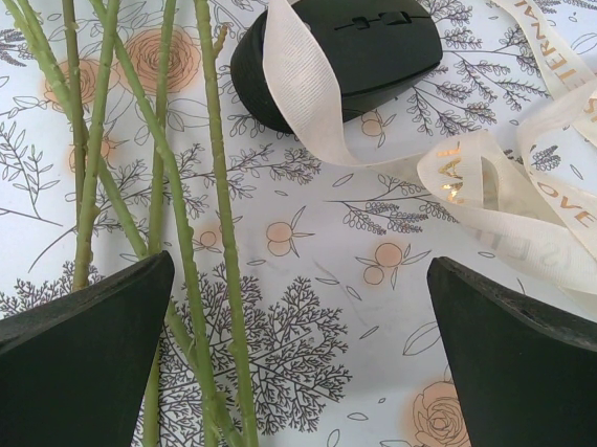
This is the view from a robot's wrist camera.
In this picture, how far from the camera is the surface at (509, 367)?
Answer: Approximately 3.6 inches.
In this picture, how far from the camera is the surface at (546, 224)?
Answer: Approximately 6.1 inches.
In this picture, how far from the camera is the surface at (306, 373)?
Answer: Approximately 6.5 inches.
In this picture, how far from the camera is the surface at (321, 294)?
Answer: Approximately 6.8 inches.
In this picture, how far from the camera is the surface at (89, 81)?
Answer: Approximately 7.7 inches.
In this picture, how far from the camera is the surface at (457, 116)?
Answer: Approximately 7.6 inches.
